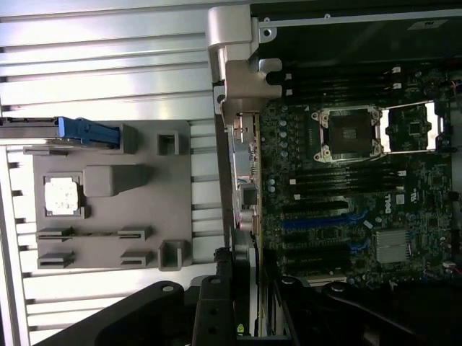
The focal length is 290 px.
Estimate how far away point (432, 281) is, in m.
0.397
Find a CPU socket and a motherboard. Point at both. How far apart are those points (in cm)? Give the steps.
CPU socket: at (349, 129), depth ≈ 38.1 cm
Motherboard: at (354, 165), depth ≈ 38.4 cm
Gap across the image ≈ 4.9 cm
Depth gap = 38.4 - 38.1 = 0.3 cm
Distance = √(gap across the image² + depth gap²) = √(4.9² + 0.3²) = 4.9 cm
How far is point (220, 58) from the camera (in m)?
0.239
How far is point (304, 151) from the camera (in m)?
0.382
